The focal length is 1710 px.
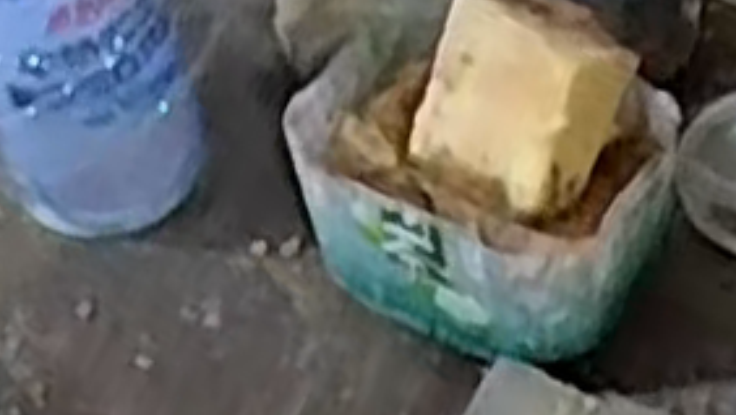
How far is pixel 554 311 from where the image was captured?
0.461 m

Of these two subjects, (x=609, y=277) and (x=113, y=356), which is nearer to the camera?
(x=609, y=277)

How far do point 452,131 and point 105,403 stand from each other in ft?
0.451

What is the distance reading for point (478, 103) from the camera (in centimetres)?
46.2

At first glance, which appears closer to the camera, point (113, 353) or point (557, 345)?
point (557, 345)

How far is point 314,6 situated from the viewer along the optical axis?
575 mm

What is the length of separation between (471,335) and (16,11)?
0.504 feet

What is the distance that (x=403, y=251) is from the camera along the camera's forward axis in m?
0.472

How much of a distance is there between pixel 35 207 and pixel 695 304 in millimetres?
207

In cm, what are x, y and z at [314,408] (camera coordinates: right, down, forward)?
(-1.6, 5.9, 50.9)

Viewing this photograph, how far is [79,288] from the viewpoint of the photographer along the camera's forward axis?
54.2cm

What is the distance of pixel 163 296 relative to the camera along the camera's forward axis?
21.19 inches

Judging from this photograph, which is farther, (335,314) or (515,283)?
(335,314)

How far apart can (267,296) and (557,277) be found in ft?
0.378

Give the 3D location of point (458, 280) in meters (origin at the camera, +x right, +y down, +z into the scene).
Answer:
(0.025, 0.020, 0.466)

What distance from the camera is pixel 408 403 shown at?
0.506 metres

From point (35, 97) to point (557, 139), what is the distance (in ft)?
0.510

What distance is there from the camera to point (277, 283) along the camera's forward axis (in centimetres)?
53.5

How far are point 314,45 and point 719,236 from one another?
14.9cm

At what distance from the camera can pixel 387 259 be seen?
1.570 ft

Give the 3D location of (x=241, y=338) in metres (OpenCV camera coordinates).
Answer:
(-0.038, 0.040, 0.526)
